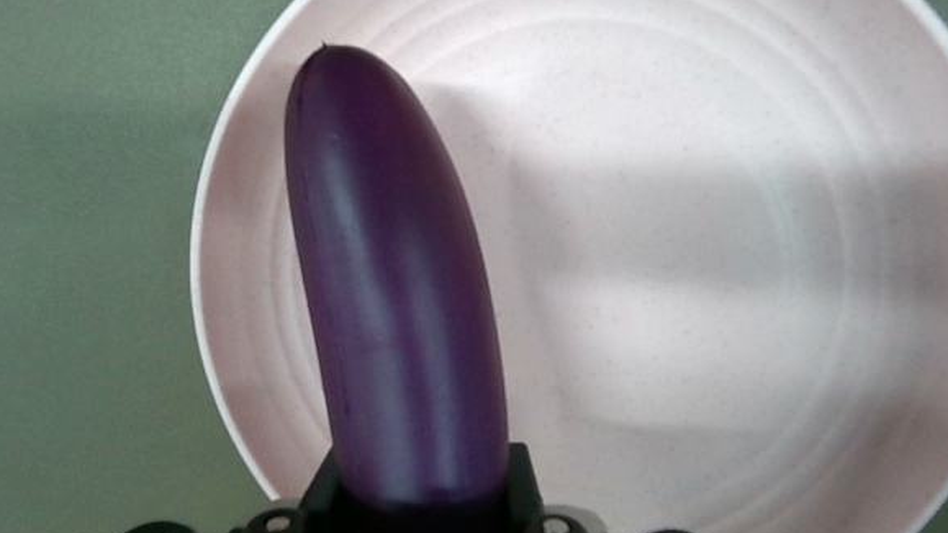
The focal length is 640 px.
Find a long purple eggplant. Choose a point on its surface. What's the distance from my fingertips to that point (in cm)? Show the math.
Where the fingertips would meet: at (430, 501), depth ~ 16.4 cm
Long purple eggplant: at (397, 295), depth ~ 11.7 cm
Ahead = object depth - fingertip depth = 11.7 - 16.4 = -4.7 cm
Right of the fingertips ~ -0.3 cm
Down from the fingertips ~ -5.6 cm
Total distance = sqrt(ahead**2 + right**2 + down**2) = sqrt((-4.7)**2 + (-0.3)**2 + (-5.6)**2) = 7.3 cm
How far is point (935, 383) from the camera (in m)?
0.151
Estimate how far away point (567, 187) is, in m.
0.169
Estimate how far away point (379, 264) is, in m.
0.117
